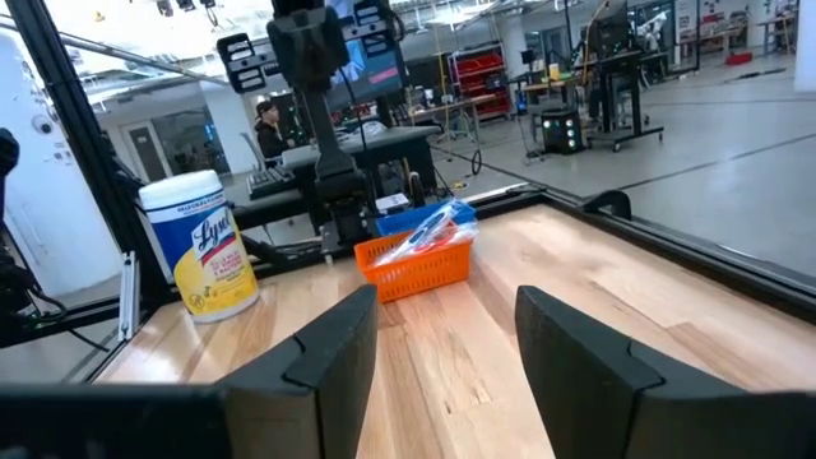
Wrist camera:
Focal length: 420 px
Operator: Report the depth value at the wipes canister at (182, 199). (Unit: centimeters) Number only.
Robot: 55.7
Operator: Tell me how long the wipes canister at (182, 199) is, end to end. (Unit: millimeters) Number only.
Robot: 209
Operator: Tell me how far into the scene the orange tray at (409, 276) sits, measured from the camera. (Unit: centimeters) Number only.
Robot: 52.7
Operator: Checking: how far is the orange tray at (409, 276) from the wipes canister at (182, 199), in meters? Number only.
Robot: 0.323
